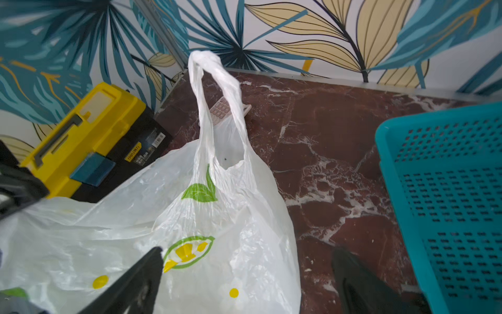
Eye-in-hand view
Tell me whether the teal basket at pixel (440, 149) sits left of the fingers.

No

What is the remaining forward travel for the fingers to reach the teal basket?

Approx. 8 in

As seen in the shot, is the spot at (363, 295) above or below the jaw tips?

Below

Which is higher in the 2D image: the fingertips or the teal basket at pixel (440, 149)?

The teal basket at pixel (440, 149)

